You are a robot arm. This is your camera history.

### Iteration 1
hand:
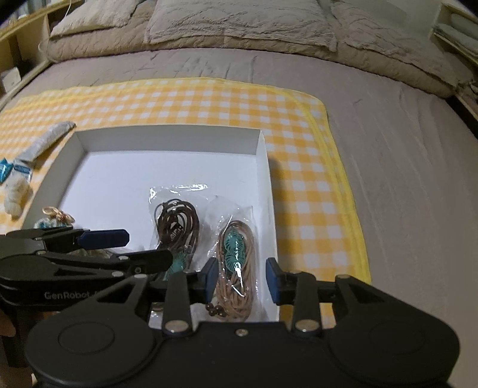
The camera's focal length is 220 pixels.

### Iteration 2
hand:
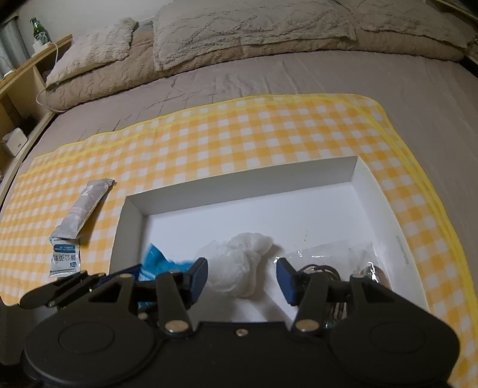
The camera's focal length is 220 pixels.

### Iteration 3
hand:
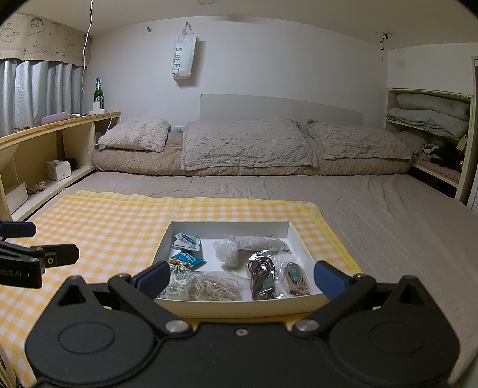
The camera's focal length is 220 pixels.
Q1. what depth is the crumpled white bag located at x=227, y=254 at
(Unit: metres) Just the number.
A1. 0.457

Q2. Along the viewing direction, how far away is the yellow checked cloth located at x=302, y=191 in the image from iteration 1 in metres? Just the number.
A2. 0.316

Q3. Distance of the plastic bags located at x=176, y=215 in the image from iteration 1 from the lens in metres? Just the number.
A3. 0.239

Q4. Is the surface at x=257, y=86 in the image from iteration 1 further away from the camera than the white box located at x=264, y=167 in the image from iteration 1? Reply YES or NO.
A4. YES

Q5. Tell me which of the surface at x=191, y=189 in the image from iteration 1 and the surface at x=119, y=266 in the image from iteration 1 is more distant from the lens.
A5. surface at x=191, y=189 in the image from iteration 1

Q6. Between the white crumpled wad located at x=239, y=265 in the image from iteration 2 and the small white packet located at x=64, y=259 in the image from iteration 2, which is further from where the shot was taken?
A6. small white packet

